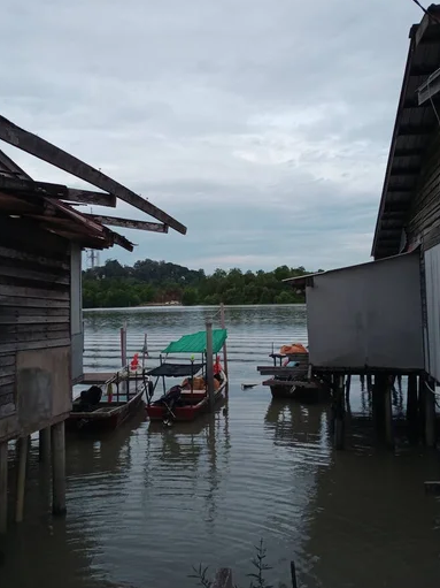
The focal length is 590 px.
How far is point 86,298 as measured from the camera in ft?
248

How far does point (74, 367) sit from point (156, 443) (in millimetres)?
3185

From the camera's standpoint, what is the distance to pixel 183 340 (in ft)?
73.8

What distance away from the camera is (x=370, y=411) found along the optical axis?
64.4 feet

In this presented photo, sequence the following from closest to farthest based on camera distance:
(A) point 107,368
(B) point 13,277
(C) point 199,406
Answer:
(B) point 13,277, (C) point 199,406, (A) point 107,368

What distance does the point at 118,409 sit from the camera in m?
17.2

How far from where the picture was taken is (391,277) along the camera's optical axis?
12887 mm

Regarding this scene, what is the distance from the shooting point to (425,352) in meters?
12.4

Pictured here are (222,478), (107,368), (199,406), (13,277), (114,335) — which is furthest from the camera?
(114,335)

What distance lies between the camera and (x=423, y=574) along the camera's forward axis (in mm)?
7608

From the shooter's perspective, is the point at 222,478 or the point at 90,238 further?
the point at 222,478

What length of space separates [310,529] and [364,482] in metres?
2.64

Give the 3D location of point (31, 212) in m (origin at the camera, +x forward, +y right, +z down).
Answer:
(7.02, -2.25, -0.97)

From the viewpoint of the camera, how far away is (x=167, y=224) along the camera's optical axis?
7002 millimetres

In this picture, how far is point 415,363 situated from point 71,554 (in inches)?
311

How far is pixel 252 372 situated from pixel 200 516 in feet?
69.6

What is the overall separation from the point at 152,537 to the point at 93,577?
1.43 metres

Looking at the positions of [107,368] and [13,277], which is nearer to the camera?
[13,277]

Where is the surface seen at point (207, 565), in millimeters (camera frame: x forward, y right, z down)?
(8169, -173, 3692)

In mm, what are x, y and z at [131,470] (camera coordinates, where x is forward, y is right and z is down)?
(13306, -1976, 3920)

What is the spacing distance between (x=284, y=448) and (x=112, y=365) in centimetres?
2098

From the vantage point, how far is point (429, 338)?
11.7m
